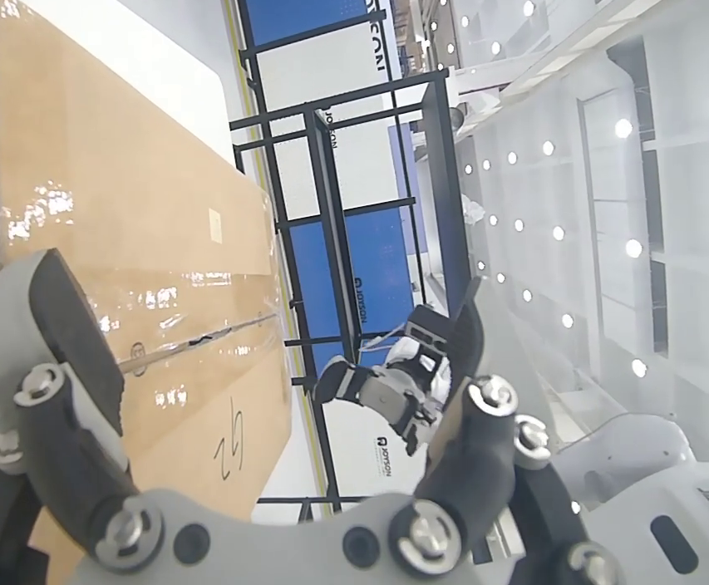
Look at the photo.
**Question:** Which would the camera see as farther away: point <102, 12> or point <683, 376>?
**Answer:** Point <683, 376>

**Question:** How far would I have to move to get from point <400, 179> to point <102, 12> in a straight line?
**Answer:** 113.5 in

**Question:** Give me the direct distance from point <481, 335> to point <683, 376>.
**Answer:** 196.7 in

